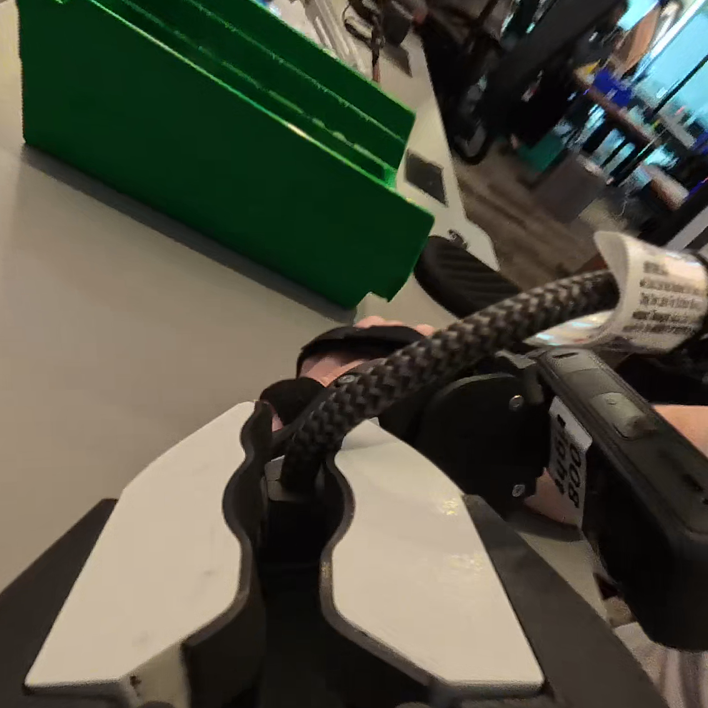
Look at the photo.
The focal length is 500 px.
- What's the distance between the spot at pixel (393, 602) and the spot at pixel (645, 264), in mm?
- They're about 85mm apart.
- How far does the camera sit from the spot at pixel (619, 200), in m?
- 5.251m.
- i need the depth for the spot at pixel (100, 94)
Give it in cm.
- I'd say 32.7cm.
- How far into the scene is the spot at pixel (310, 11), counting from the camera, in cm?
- 84.7cm from the camera.
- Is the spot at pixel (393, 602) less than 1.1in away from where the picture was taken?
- No
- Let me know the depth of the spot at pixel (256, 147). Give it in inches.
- Estimated at 13.6in.
